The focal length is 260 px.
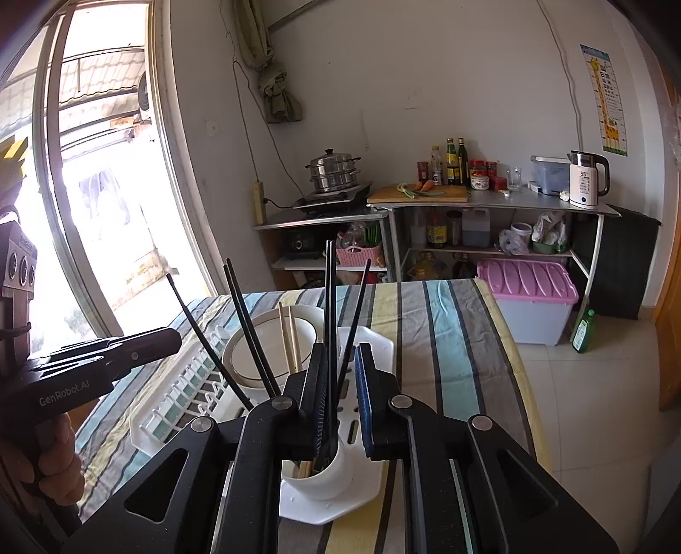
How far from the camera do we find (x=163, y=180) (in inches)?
40.91

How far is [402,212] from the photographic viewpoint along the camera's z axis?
1243 millimetres

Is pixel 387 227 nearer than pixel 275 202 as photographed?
Yes

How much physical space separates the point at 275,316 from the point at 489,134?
4.615ft

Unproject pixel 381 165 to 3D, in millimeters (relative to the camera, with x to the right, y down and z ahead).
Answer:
(254, -698, 1402)

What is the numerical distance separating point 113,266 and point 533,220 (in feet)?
12.512

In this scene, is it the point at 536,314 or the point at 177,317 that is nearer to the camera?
the point at 177,317

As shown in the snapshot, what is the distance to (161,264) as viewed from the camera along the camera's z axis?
3275 millimetres

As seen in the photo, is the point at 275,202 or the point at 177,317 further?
the point at 275,202

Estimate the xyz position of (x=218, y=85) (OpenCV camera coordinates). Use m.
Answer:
(-0.627, -1.050, 0.970)

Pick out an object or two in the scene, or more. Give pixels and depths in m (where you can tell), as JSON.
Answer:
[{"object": "rack", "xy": [178, 396], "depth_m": 0.334}, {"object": "cup", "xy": [327, 477], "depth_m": 0.173}, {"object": "upright black chopstick", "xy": [330, 307]}]

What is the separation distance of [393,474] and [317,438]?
8.42 inches

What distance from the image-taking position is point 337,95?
126.5 centimetres

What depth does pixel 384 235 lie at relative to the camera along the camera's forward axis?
113.2 cm

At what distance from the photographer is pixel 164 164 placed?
0.974m

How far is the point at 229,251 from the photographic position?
124.1 cm

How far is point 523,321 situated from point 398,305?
37.33 inches

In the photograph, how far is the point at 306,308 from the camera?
14.42 inches
